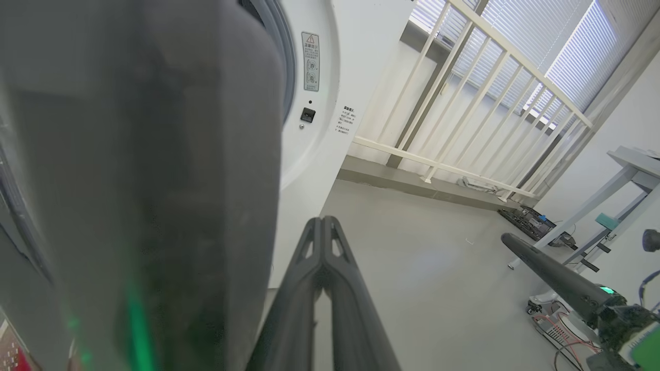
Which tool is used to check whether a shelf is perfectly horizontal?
A spirit level.
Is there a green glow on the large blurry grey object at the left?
Yes, near the bottom.
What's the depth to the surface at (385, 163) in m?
1.69
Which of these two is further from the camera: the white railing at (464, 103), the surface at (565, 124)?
surface at (565, 124)
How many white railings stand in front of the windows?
There is one white railing in front of the windows.
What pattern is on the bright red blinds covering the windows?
The blinds aren't bright red; they are whitish with plain horizontal slats.
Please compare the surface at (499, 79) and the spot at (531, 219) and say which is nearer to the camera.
surface at (499, 79)
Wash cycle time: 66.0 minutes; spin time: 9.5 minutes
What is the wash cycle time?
The wash cycle time is 66.0 minutes.
